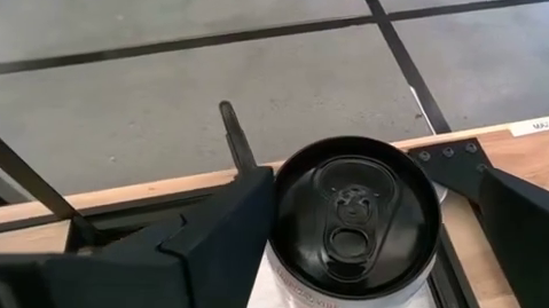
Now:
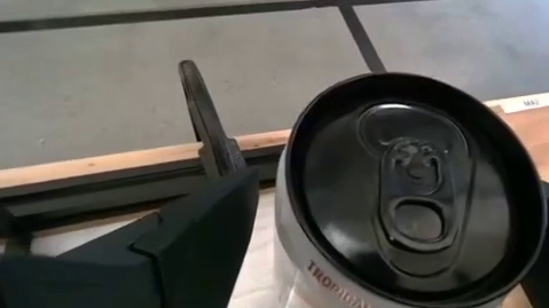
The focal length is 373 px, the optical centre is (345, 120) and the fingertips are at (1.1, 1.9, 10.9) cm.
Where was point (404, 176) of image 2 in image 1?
[343, 212]
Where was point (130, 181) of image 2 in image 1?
[182, 202]
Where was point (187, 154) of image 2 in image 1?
[225, 179]
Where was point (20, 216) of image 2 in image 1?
[101, 230]
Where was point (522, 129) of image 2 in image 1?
[527, 153]
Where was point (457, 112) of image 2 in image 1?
[394, 167]
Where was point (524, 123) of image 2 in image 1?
[532, 145]
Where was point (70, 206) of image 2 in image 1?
[136, 222]
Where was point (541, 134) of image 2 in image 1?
out of view
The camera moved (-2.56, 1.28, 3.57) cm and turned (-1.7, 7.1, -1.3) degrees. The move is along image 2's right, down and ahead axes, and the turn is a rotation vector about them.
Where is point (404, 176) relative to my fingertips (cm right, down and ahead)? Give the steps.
Match in image 1: (343, 212)
Lens distortion: small
With the camera's turn undone = (343, 212) rotated by (1.7, -7.1, 1.3) degrees = (295, 200)
Parallax in x = 295 − 404 = -109 px
Pixels from centre = 295 − 345 = -50 px
Depth = (focal length × move right − pixels from centre × move ahead) / parallax = (373 × (-2.56) − (-50) × 3.57) / (-109) = (-954.88 − (-178.5)) / (-109) = -776.38 / (-109) = 7.1 cm
Right of the camera = (x − centre x) × depth / focal length = (404 − 345) × 7.1 / 373 = 1.1 cm
Down from the camera = (y − centre y) × depth / focal length = (176 − 120) × 7.1 / 373 = 1.1 cm
Offset = (right, down, depth) − fingertips = (1.1, 1.1, 7.1) − (1.1, 1.9, 10.9) = (0.0, -0.8, -3.8) cm
Is that point where the fingertips would close? no
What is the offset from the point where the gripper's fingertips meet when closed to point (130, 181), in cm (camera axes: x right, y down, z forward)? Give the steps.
Match in image 1: (182, 202)
Lens distortion: small, but the point shifts too little to triangulate reliably
Depth ≈ 20.5 cm
Right of the camera ≈ -12.0 cm
Down from the camera ≈ 3.4 cm
Offset = (right, down, depth) − fingertips = (-12.0, 3.4, 20.5) − (1.1, 1.9, 10.9) = (-13.1, 1.5, 9.6) cm
Is that point where the fingertips would close? no
